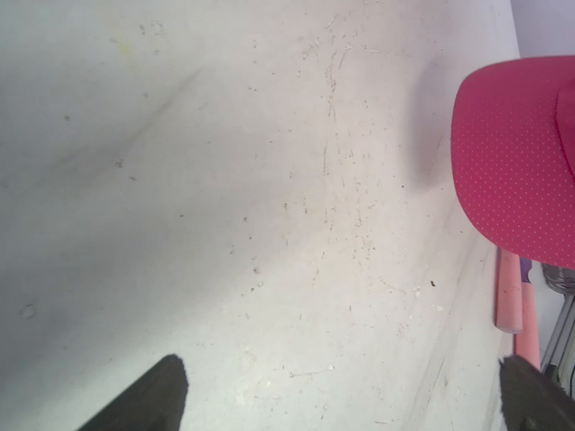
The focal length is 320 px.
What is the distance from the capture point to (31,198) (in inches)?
4.85

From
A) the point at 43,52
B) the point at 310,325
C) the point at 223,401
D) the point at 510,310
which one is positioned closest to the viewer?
the point at 43,52

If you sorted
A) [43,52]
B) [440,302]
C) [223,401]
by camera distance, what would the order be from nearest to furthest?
[43,52] < [223,401] < [440,302]

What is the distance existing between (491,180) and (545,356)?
0.398m

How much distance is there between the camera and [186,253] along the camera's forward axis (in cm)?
14.9

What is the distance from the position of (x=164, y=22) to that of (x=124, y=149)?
5.7 centimetres

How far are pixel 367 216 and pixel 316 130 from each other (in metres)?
0.066

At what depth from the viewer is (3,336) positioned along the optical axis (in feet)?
0.390

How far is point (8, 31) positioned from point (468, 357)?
356mm

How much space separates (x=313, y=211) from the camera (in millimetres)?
190

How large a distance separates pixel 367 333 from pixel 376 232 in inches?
2.49

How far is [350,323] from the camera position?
0.200m

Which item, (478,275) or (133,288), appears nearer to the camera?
(133,288)

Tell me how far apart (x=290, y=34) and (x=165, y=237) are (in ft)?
0.424

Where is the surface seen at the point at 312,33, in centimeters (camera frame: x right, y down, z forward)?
(1.7, -11.0, 19.9)

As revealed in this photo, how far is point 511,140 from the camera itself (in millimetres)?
181

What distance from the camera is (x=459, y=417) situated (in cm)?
26.2

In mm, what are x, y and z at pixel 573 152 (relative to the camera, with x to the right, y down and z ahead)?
(167, -34, 158)

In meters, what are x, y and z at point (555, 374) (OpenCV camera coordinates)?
(0.388, 0.218, 0.412)

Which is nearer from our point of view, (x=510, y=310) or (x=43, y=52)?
(x=43, y=52)

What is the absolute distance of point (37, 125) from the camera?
124 mm

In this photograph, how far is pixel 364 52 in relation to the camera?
22.7cm

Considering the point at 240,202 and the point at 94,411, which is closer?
the point at 94,411
